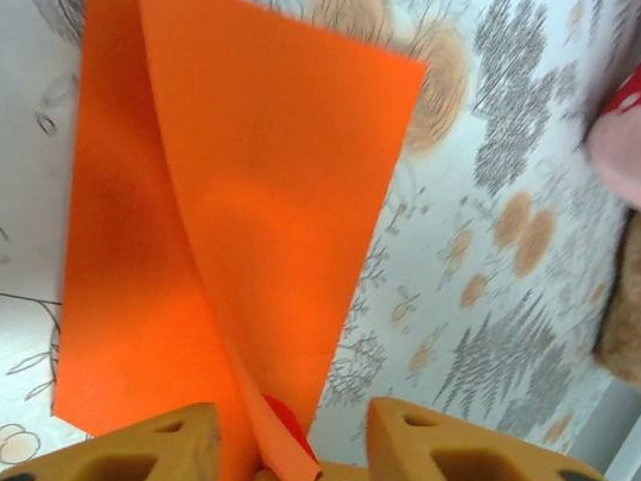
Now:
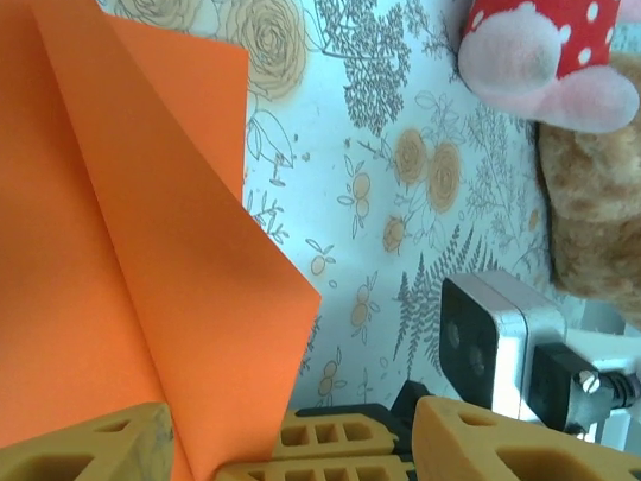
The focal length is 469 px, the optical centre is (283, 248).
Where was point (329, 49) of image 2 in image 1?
[479, 108]
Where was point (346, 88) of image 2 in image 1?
[480, 148]
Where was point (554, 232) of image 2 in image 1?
[613, 309]
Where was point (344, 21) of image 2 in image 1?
[502, 82]
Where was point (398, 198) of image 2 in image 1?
[488, 258]
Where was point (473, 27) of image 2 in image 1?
[621, 107]
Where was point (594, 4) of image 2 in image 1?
out of view
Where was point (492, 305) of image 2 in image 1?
moved
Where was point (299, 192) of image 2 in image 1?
[407, 243]
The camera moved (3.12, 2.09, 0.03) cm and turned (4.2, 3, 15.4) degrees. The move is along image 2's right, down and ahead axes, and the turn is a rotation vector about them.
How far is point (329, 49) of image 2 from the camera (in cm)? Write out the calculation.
In image 1: (479, 108)
Lens distortion: small
Corrected for the turn = (479, 108) rotated by (-4.2, -3, -15.4) degrees = (409, 105)
Parallax in x = 409 - 329 = 80 px
Pixels from centre = 409 - 283 = 126 px
Depth = (focal length * move right - pixels from centre * move ahead) / parallax = (469 * 3.12 - 126 * 0.03) / 80 = (1463.28 - 3.78) / 80 = 1459.5 / 80 = 18.2 cm
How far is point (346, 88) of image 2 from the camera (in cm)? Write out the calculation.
In image 1: (480, 148)
Lens distortion: small
Corrected for the turn = (480, 148) rotated by (-4.2, -3, -15.4) degrees = (421, 141)
Parallax in x = 421 - 346 = 75 px
Pixels from centre = 421 - 283 = 138 px
Depth = (focal length * move right - pixels from centre * move ahead) / parallax = (469 * 3.12 - 138 * 0.03) / 75 = (1463.28 - 4.14) / 75 = 1459.14 / 75 = 19.5 cm
